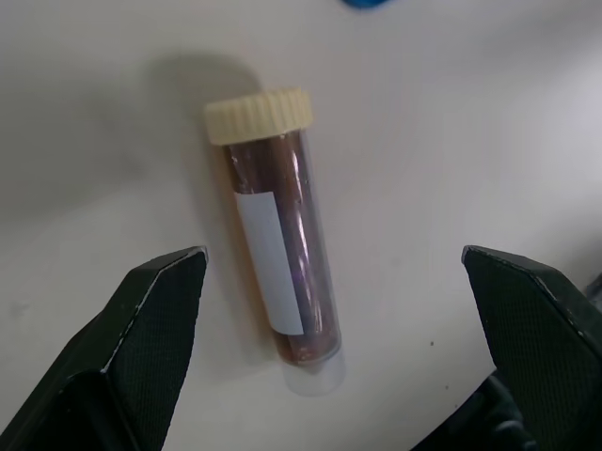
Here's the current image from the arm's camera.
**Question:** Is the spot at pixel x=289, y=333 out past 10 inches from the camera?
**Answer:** No.

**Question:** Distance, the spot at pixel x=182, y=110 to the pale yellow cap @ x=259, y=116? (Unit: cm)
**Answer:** Roughly 3.3 centimetres in a straight line.

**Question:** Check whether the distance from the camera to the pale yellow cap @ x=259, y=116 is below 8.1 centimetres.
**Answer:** No.

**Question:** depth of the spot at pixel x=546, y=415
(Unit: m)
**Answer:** About 0.067 metres from the camera.

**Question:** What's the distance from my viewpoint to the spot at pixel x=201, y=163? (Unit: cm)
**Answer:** I'd say 14.0 centimetres.

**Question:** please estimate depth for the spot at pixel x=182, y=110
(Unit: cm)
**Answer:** 13.2 centimetres.

